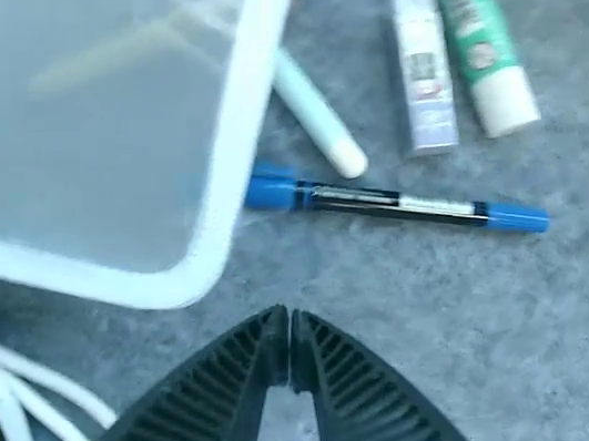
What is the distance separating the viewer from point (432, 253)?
7.74 inches

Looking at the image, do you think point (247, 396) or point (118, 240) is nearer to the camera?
point (247, 396)

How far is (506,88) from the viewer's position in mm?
182

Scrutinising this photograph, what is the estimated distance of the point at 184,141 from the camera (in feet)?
0.647

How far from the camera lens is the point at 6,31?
0.196 meters

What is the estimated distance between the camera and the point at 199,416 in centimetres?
9.2

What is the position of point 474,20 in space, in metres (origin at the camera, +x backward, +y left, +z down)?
(-0.185, -0.067, -0.075)

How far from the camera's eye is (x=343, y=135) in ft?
0.622

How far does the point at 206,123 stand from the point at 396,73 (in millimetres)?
77

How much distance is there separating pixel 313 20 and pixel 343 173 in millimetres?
64

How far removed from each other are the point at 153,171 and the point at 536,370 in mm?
170

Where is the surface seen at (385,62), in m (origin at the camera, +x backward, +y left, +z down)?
(-0.201, -0.037, -0.064)

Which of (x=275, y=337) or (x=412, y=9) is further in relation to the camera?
(x=412, y=9)

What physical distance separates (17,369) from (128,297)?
0.072 meters

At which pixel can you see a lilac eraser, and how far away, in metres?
(423, 70), 0.185 metres

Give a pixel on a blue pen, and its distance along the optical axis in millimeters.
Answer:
[399, 201], 190 millimeters

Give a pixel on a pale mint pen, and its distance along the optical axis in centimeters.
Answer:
(316, 127), 19.0 centimeters

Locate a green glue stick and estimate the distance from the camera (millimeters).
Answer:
[470, 37], 186 millimeters

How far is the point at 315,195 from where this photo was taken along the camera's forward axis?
0.621 ft

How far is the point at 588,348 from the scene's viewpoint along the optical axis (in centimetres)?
19.5
